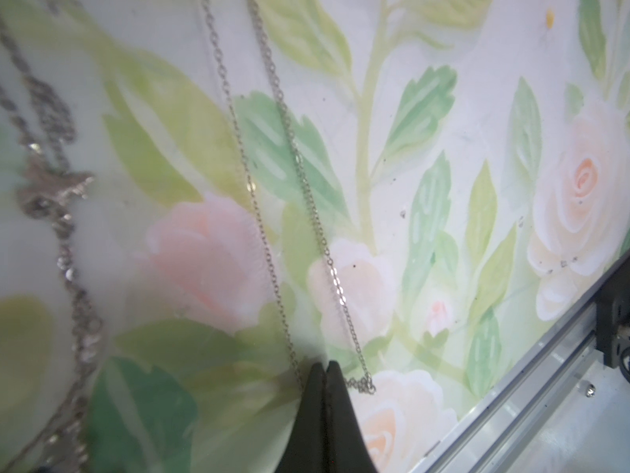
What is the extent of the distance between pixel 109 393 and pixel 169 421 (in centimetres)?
1.8

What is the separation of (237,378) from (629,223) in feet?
1.006

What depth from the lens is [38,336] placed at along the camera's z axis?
6.6 cm

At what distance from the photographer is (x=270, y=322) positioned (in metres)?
0.088

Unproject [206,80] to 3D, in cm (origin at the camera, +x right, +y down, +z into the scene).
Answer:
(-2.9, -3.9, 7.1)

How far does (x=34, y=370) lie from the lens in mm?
67

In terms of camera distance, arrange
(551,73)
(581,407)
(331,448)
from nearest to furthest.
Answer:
(331,448), (551,73), (581,407)

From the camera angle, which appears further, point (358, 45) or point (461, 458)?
point (461, 458)

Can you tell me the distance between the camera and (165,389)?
79mm

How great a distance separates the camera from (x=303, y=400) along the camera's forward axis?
0.252 feet

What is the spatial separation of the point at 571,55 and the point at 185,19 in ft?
0.627

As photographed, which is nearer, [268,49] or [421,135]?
[268,49]

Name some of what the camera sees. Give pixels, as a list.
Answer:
- necklace [331,261]

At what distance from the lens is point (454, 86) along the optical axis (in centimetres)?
10.6

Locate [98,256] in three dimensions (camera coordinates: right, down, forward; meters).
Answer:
(-0.053, 0.004, 0.068)

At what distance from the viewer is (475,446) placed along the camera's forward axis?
15.4 centimetres

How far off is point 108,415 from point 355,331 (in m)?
0.076

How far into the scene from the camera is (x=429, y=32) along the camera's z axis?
9.7 cm
